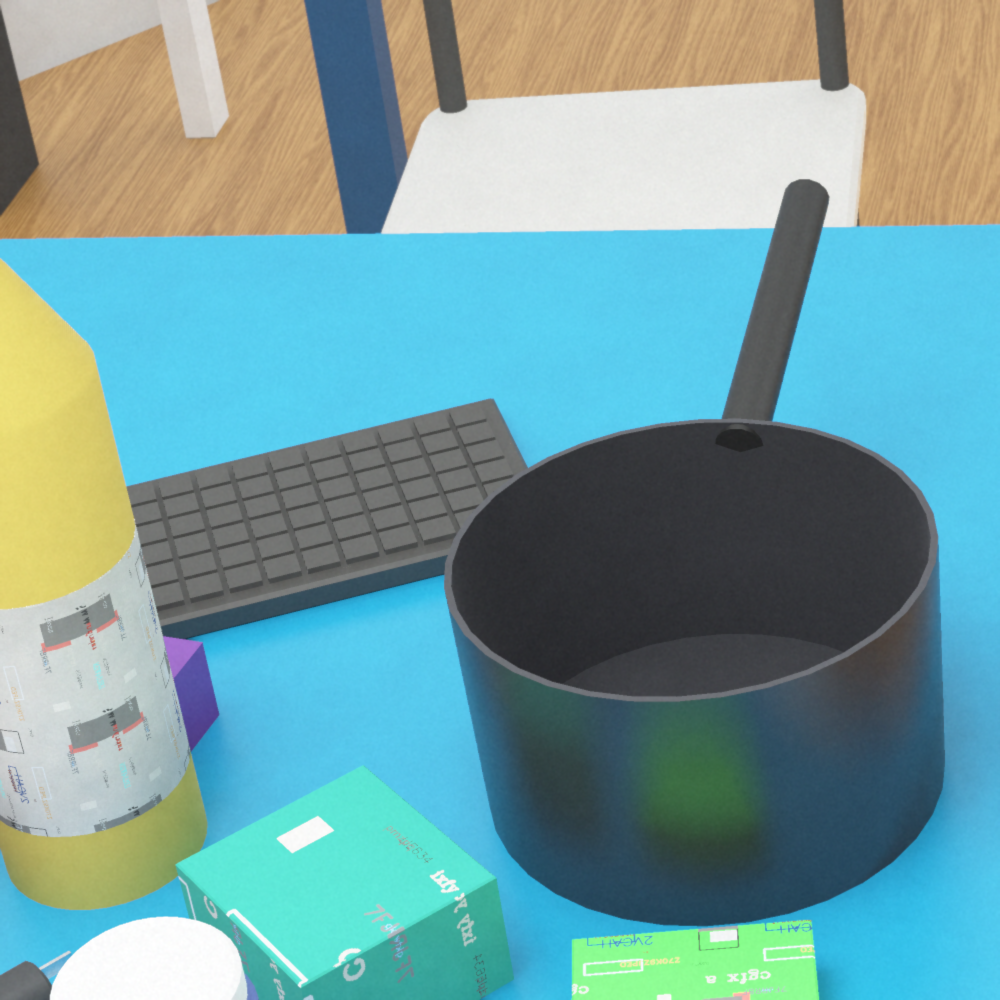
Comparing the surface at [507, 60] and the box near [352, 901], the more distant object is the surface at [507, 60].
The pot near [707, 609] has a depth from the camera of one hundred thirty centimetres.
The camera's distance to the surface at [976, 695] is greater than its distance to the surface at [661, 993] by seventeen centimetres.
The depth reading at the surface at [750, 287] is one hundred fifty-seven centimetres.
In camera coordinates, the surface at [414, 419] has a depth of one hundred forty-seven centimetres.
